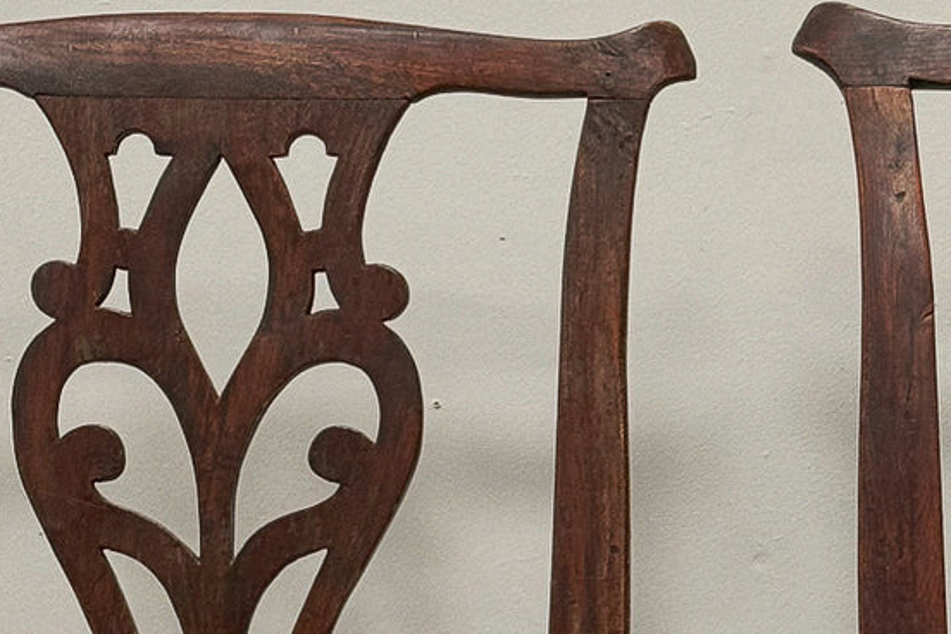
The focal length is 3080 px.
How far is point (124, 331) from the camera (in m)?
1.690
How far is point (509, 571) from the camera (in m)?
2.010
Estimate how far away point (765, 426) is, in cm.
201.7
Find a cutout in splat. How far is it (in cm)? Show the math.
Pixel: (221, 278)
Endpoints: (219, 390), (223, 167)
Span in pixels = √((223 - 219)² + (390 - 167)²) = 223 px
Actual span ≈ 14.2 cm
Depth = focal length · actual span / span in pixels = 3080 · 14.2 / 223 = 196.1 cm
